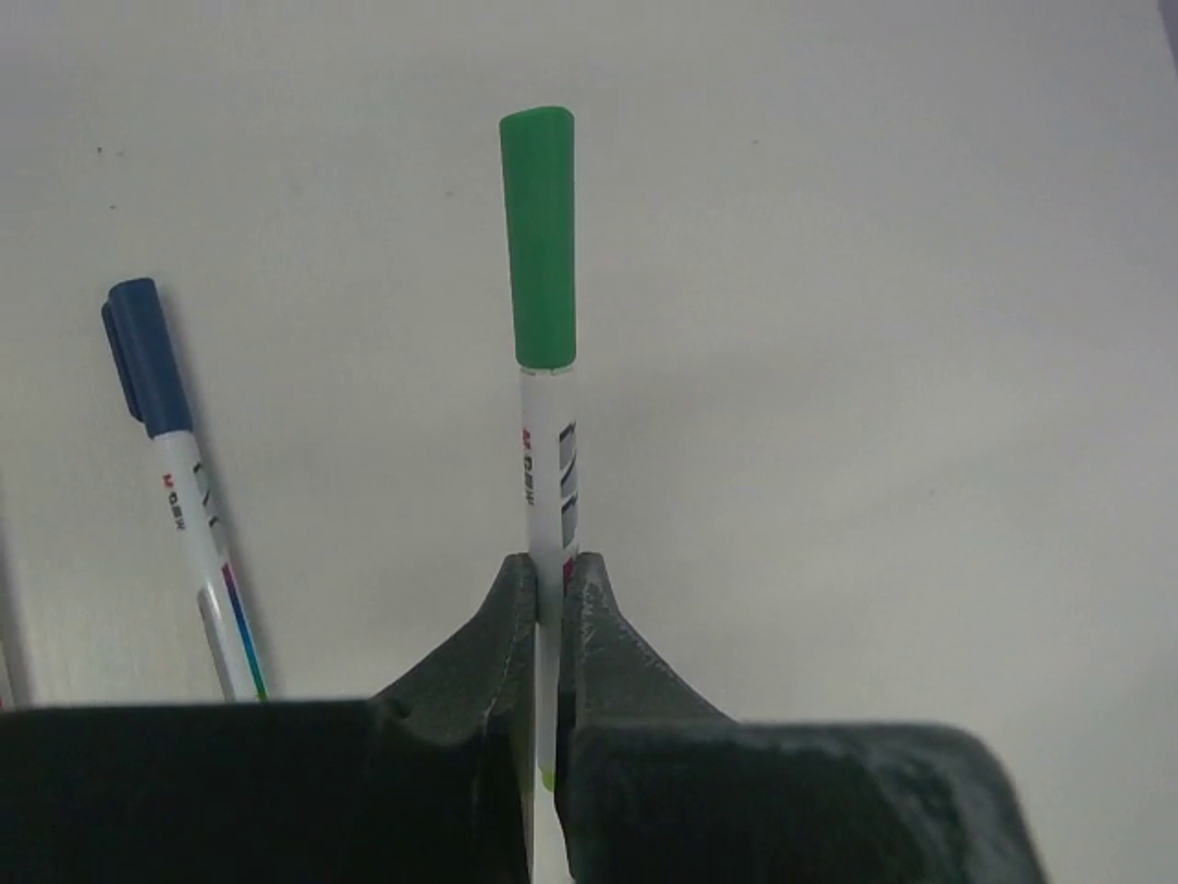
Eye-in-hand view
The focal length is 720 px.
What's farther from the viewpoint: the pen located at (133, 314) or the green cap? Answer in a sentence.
My answer is the pen.
